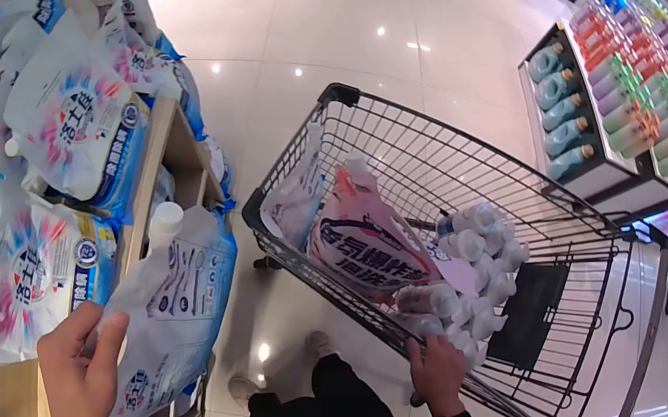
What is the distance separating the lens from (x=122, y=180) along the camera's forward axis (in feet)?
1.781

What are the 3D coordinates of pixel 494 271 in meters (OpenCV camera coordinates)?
(0.386, 0.134, 0.798)

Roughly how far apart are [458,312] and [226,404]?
0.930 metres

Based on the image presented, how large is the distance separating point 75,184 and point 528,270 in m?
0.994

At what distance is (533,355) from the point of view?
0.650 meters

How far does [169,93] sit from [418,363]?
0.710 meters

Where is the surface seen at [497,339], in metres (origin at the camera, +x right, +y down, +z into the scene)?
(0.412, 0.302, 0.789)

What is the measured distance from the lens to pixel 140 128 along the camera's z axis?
23.04 inches

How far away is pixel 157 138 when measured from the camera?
2.090 feet

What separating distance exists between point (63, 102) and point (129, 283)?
0.383 metres

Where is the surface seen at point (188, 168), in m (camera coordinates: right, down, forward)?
(-0.406, -0.124, 0.969)

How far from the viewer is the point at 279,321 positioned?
132.9 cm

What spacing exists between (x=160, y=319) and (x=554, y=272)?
0.834 meters

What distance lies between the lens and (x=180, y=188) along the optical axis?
979mm

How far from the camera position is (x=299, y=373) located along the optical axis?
1.217 m

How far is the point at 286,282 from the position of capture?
133.3 cm

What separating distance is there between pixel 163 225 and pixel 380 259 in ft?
1.670

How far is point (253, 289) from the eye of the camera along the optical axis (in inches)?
52.03
